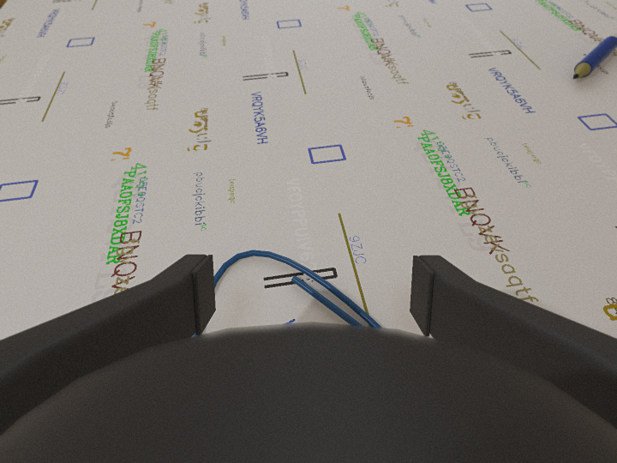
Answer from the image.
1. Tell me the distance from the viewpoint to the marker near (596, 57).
The distance between the lens and the marker near (596, 57) is 33.2 cm.
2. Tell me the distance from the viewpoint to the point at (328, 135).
The distance between the lens and the point at (328, 135) is 29.2 cm.
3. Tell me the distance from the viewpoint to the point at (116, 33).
The distance between the lens and the point at (116, 33) is 40.3 cm.
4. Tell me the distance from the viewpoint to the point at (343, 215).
The distance between the lens and the point at (343, 215) is 24.1 cm.
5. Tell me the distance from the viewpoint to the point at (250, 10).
The distance between the lens and the point at (250, 10) is 43.2 cm.
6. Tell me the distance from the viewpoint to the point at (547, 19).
The distance between the lens and the point at (547, 19) is 40.8 cm.
